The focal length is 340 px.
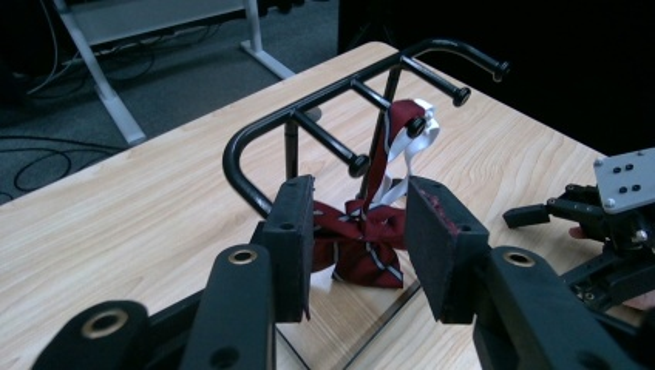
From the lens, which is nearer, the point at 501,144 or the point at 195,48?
the point at 501,144

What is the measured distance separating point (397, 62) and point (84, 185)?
36.4 cm

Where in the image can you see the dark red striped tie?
[362,239]

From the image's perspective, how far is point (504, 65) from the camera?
0.21 meters

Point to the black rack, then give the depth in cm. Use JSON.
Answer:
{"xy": [323, 100], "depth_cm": 18.5}

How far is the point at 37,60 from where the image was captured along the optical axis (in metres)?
1.48

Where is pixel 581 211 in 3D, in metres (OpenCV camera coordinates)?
(0.233, 0.025, 0.303)

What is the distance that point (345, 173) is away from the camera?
15.92 inches

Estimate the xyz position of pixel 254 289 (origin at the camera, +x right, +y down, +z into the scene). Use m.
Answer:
(-0.013, 0.019, 0.060)

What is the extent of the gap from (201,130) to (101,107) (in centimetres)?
131.8

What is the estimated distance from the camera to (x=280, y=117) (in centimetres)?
17.1

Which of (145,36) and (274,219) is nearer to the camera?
(274,219)

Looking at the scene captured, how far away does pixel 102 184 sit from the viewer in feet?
1.23

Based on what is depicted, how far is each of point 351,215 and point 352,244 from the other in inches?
0.98

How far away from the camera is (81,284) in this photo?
30.1 centimetres

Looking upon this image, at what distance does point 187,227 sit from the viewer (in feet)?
1.13

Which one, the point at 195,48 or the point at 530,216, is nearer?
the point at 530,216

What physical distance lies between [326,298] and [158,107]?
144.4 centimetres

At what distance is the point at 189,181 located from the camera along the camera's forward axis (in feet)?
1.26
